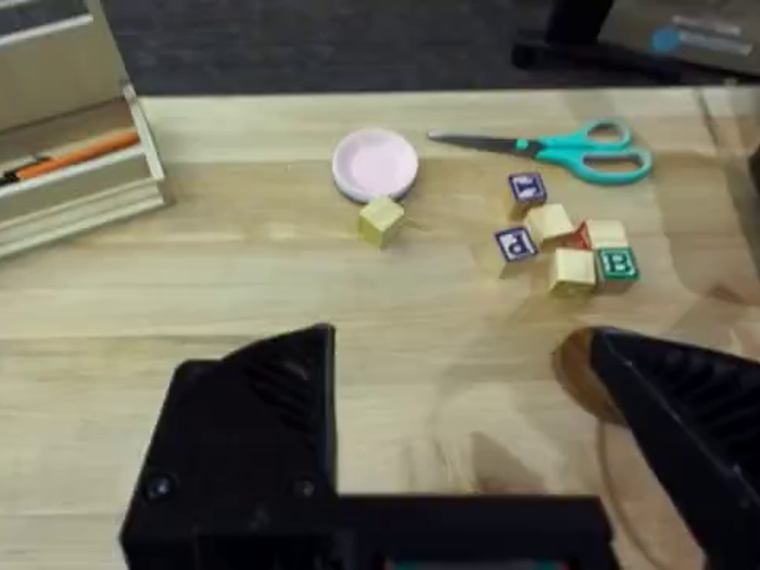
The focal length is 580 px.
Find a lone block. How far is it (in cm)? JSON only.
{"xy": [380, 217], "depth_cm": 49.9}
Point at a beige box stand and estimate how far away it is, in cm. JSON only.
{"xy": [7, 127], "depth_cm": 53.6}
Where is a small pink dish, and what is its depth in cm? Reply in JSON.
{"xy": [376, 162], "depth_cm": 55.9}
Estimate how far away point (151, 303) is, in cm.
50.0
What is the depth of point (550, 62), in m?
1.937
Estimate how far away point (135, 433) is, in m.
0.446
